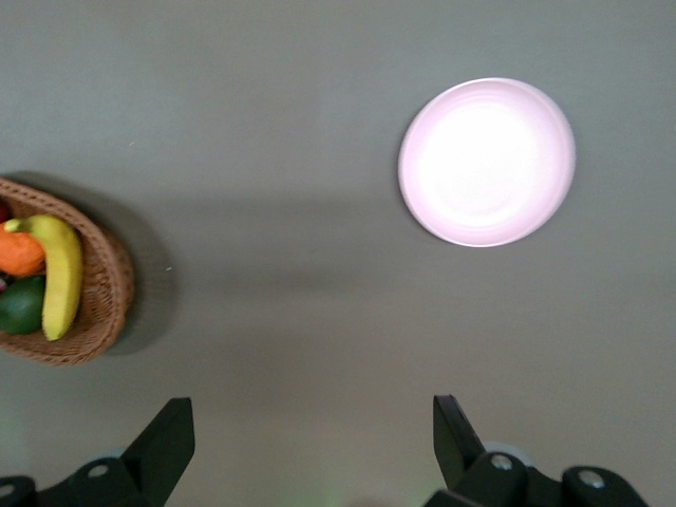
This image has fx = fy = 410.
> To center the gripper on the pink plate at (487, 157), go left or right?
The answer is right.
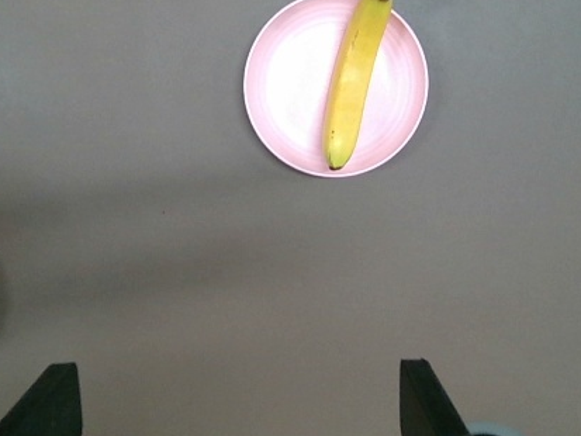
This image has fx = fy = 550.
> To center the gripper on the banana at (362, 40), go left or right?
The answer is right.
